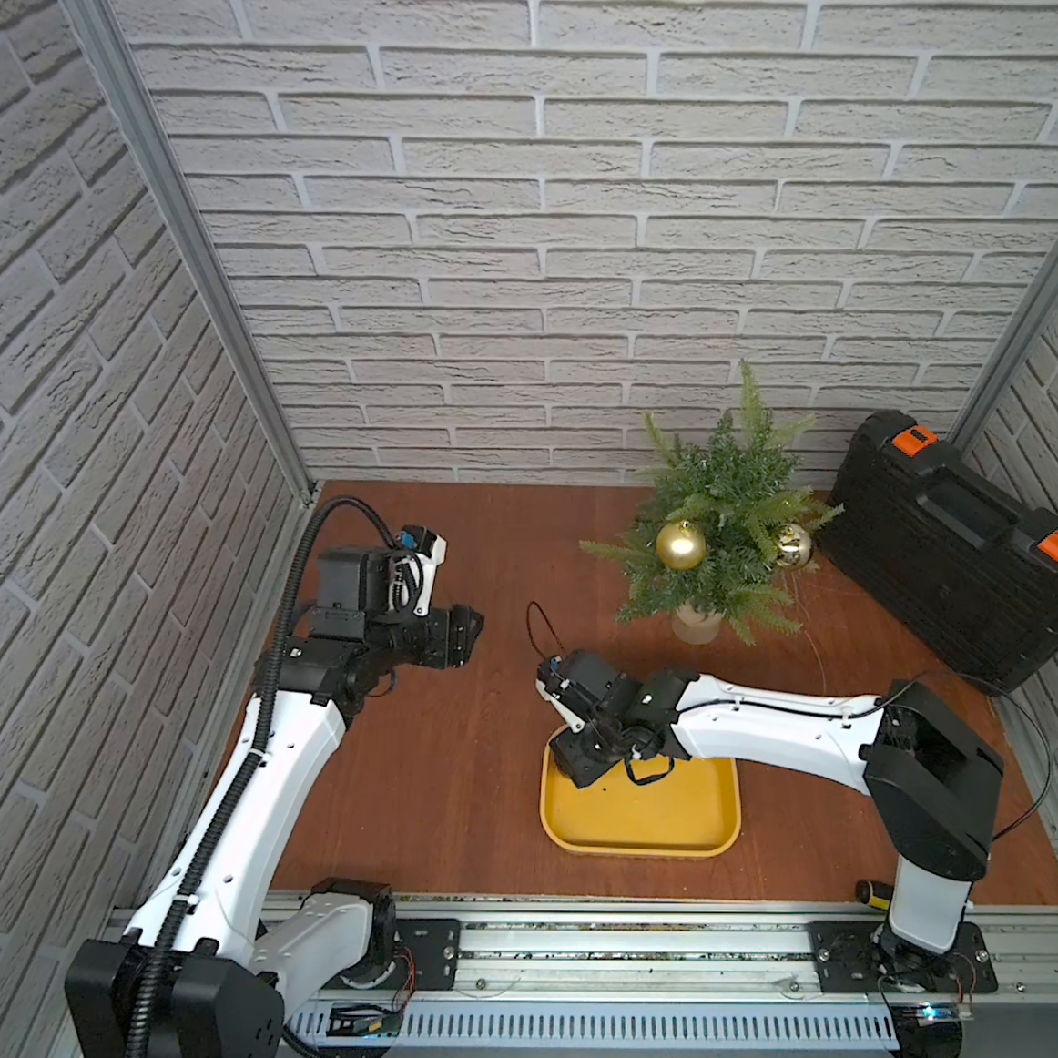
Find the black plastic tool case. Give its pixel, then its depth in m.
(990, 584), 0.863 m
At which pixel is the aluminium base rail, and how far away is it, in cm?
(435, 955), 75.1 cm
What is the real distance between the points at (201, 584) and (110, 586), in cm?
18.6
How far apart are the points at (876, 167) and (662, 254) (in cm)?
28.7
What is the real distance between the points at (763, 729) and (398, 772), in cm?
54.9
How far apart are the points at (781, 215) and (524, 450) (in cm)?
56.1
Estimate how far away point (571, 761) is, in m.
0.757
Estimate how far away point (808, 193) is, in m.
0.867
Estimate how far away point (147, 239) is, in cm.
83.0
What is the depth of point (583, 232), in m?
0.905
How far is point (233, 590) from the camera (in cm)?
105.0
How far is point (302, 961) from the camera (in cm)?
52.1
